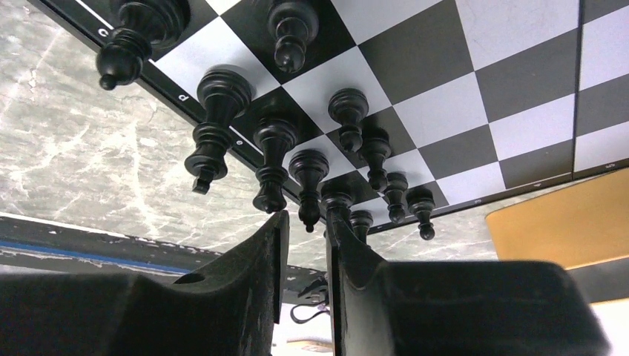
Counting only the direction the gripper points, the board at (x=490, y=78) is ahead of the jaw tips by 0.022 m.
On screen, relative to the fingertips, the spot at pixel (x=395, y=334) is lower.
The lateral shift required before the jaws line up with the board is 0.069 m right.
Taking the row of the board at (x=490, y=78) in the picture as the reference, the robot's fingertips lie below it.
